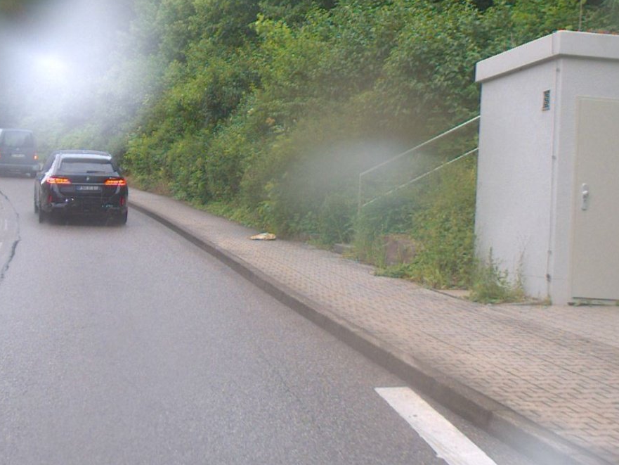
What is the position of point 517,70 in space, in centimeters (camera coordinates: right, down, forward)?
(244, -181, 1349)

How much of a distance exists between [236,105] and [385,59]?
711cm

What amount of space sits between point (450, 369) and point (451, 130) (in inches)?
413

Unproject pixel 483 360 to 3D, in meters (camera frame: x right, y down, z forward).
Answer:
(1.24, 0.87, 8.33)

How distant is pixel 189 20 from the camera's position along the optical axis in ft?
169

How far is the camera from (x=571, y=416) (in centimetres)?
647

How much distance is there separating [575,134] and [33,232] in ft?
42.4

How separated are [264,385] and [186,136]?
1123 inches

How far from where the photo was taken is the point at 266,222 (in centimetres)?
2324

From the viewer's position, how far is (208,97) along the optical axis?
29581 millimetres

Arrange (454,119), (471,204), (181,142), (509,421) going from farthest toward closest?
(181,142)
(454,119)
(471,204)
(509,421)

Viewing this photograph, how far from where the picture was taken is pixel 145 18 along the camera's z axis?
58.5 metres

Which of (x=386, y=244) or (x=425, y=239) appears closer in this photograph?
(x=425, y=239)

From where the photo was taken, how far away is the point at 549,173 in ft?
40.9

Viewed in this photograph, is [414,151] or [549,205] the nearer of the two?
[549,205]

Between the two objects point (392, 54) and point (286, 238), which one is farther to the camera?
point (392, 54)

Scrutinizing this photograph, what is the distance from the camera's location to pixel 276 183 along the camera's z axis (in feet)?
69.8

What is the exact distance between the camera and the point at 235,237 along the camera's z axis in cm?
1966

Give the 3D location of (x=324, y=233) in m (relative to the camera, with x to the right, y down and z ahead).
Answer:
(0.26, 0.01, 20.11)

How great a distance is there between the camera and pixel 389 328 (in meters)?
9.61

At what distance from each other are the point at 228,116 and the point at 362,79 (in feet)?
24.3

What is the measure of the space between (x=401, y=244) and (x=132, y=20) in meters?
46.2

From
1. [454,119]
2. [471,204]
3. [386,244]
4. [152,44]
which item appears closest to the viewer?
[471,204]
